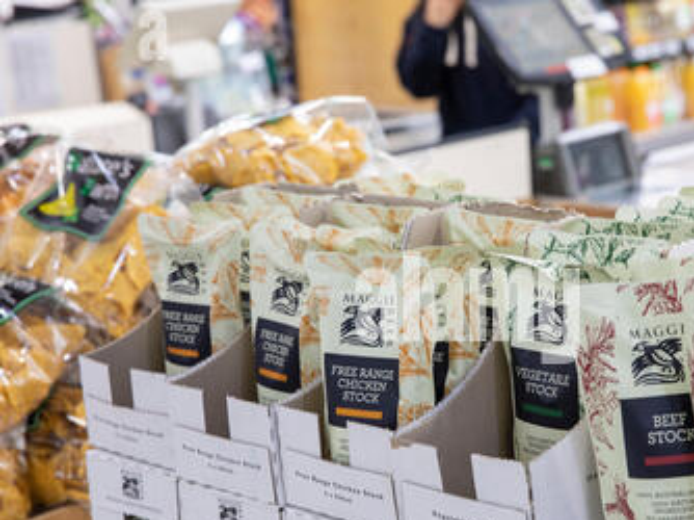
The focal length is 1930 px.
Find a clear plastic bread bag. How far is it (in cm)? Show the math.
Location: (287, 146)
Opposite edges: (177, 163), (381, 130)
Span in the image = √((381 − 177)² + (163 − 130)²) = 207 px
Real span ≈ 28.8 cm
Distance = focal length × real span / span in the image = 1930 × 28.8 / 207 = 268.5 cm
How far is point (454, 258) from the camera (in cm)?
206.9
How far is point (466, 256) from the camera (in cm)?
207.3
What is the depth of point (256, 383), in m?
2.214
